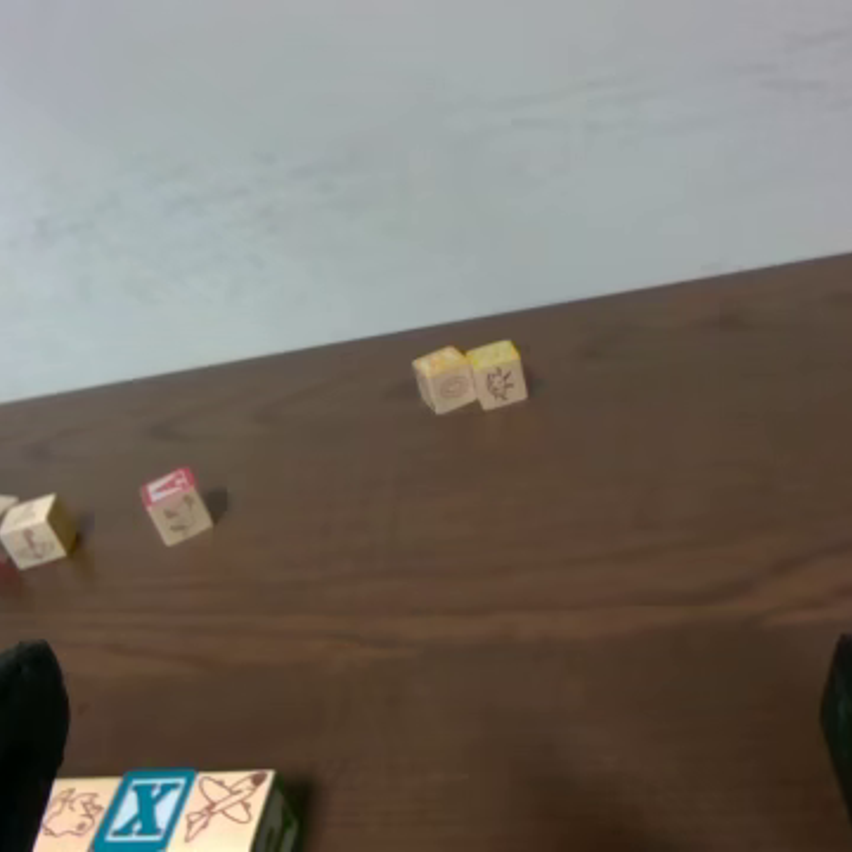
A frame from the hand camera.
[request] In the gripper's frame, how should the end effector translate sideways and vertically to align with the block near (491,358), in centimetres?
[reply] right by 3.6, down by 9.1
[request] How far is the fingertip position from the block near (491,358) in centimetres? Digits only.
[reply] 39.3
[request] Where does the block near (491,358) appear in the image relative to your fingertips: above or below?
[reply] above
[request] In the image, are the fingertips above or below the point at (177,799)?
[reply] above
